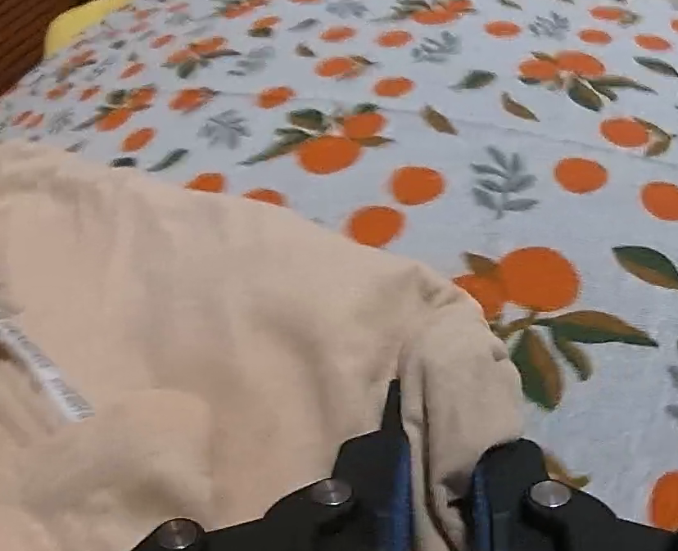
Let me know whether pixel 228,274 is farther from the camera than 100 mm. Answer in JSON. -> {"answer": true}
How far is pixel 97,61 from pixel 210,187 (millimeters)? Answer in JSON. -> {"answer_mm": 244}
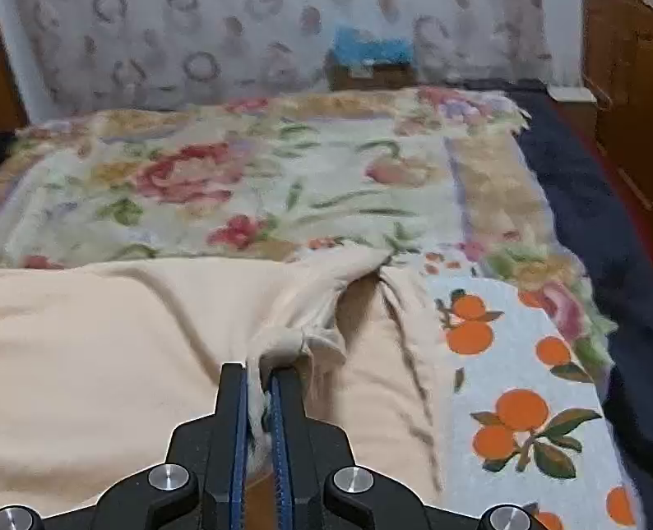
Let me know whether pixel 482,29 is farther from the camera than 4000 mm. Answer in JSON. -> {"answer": false}
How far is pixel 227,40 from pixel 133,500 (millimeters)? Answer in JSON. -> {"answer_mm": 2019}
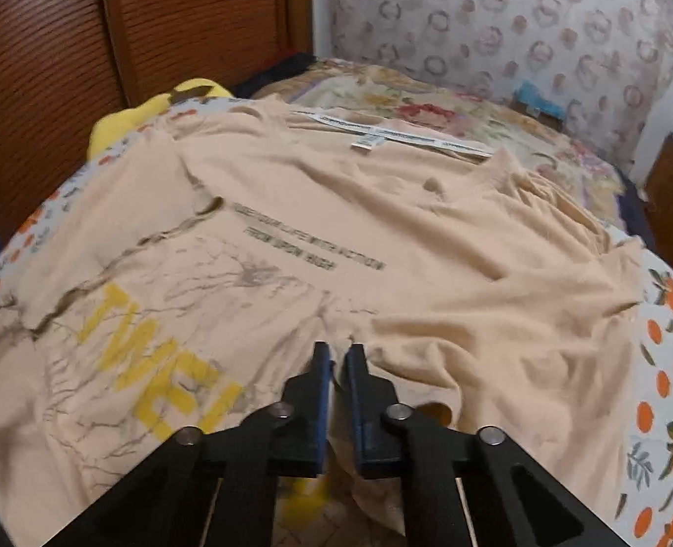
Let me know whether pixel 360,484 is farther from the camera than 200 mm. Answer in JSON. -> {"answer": false}
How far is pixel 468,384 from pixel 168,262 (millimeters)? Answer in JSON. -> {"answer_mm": 172}
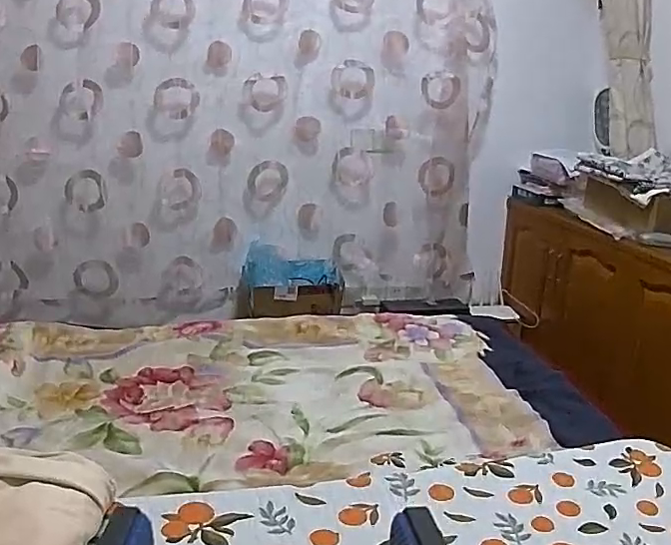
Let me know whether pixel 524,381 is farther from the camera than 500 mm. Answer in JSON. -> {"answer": true}
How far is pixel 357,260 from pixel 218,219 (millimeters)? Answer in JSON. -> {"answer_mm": 530}
